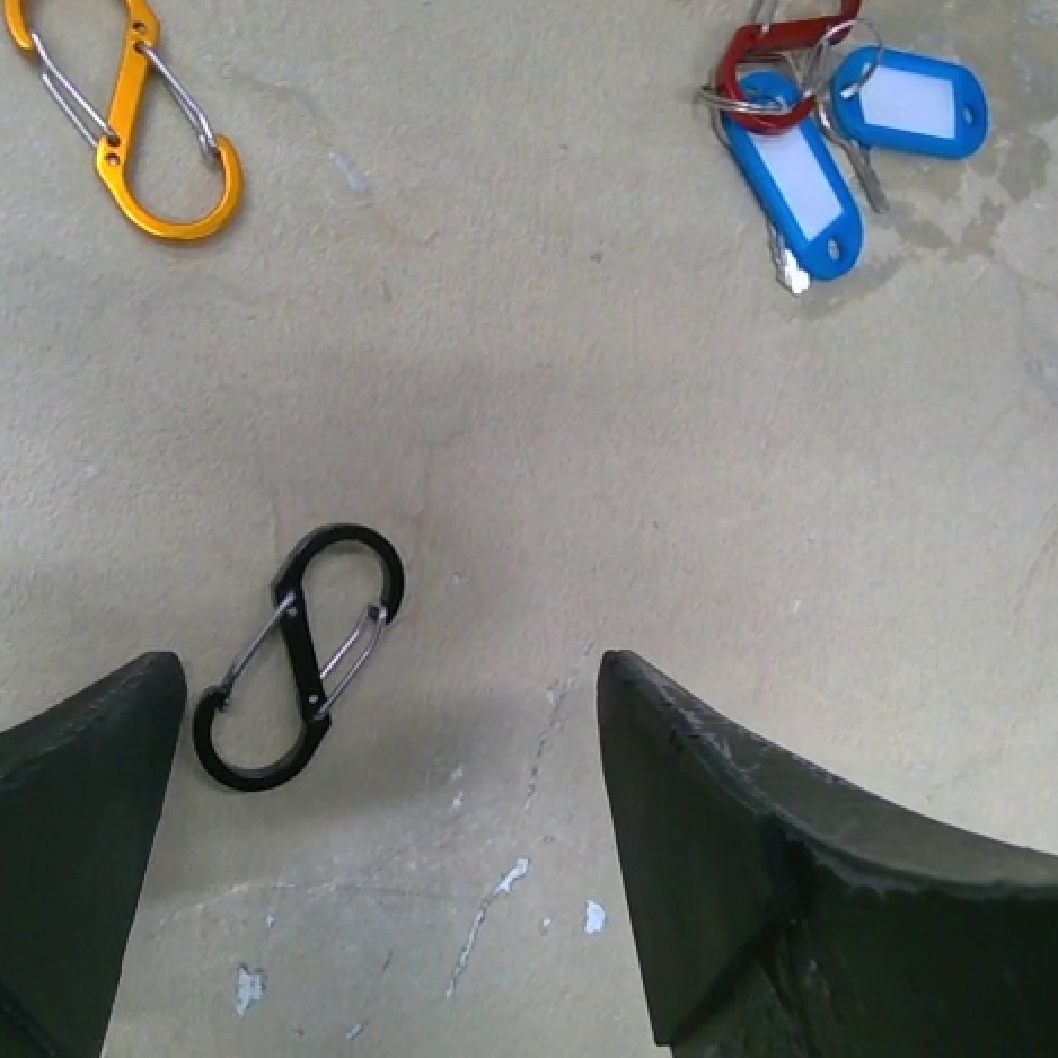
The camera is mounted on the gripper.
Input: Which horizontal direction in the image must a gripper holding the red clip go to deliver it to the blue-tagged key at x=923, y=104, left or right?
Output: Right.
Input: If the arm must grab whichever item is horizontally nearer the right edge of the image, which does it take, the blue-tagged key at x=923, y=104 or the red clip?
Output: The blue-tagged key.
